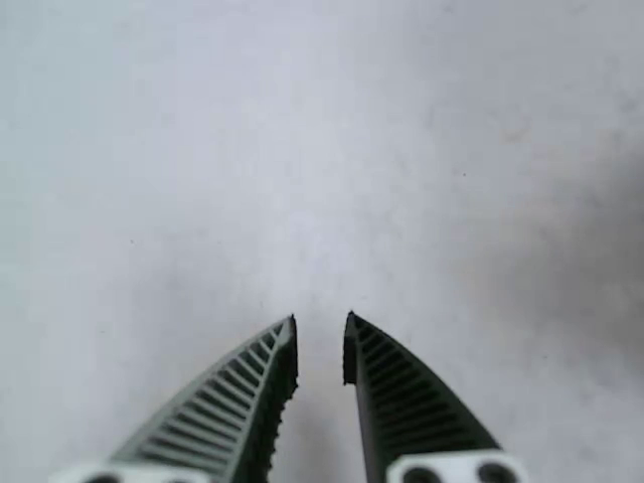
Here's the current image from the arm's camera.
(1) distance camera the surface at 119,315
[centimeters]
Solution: About 15.9 centimeters from the camera.
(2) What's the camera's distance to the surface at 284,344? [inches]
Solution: It's about 4.3 inches away.
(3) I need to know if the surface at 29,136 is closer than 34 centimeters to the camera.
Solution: yes
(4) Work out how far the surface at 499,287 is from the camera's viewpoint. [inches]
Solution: Close to 5.3 inches.
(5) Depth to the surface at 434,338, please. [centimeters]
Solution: It's 13.4 centimeters away.
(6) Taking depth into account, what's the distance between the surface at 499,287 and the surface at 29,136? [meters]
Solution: approx 0.191 meters
